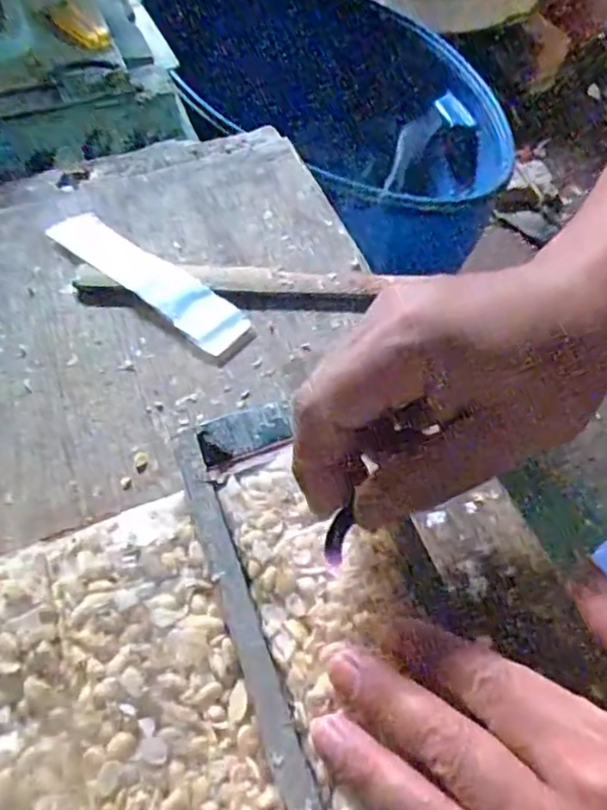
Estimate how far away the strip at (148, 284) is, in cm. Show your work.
Edge pixels: (69, 218), (237, 342)
Real size ~ 12.9 cm
Size in the image = sqrt((237 - 69)**2 + (342 - 218)**2) = 209 px
Focal length ~ 650 px
Depth = focal length * real size / size in the image = 650 * 12.9 / 209 = 40.1 cm
